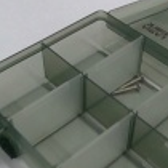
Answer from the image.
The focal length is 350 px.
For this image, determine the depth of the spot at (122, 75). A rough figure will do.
~0.29 meters
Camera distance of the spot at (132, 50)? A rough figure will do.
~0.27 meters
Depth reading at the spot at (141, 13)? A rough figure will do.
~0.34 meters
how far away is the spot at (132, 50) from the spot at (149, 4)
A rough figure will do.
~0.10 meters
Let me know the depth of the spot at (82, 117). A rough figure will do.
~0.27 meters
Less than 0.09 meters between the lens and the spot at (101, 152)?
no
